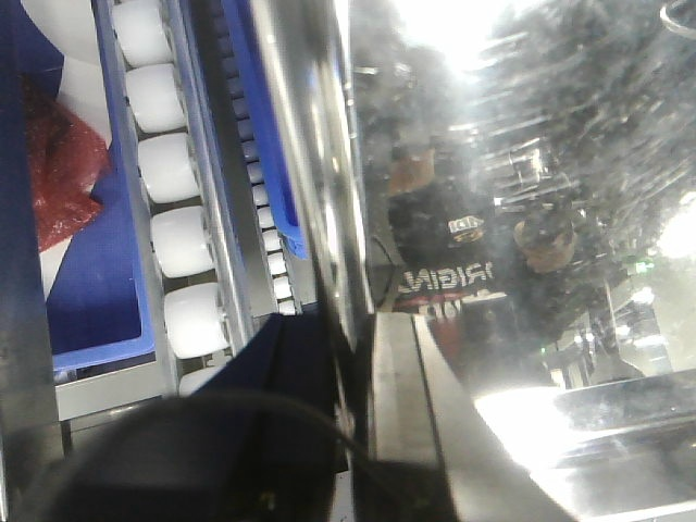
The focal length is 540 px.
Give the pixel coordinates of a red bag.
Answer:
[60,175]

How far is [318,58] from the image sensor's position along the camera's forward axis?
0.316 feet

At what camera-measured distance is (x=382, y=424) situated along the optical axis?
8.0 cm

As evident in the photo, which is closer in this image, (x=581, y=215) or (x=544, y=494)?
(x=544, y=494)

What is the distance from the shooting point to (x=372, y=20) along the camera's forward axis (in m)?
0.114

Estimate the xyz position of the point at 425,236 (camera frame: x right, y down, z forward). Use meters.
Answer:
(0.026, 0.000, 0.159)

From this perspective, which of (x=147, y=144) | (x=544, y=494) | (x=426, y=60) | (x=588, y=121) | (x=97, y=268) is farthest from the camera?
(x=97, y=268)

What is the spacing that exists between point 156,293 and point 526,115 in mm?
164

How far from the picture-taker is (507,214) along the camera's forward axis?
163 millimetres

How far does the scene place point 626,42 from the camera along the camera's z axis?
16.1 centimetres

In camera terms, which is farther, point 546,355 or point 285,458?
point 546,355

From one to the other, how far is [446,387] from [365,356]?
0.75 inches

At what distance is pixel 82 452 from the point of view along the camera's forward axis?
6.0 cm

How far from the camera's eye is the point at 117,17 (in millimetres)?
255

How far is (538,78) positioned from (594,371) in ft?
0.401

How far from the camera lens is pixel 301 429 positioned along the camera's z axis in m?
0.075

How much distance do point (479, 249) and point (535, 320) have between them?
39 mm

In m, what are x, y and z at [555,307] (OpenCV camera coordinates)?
(0.074, 0.024, 0.184)
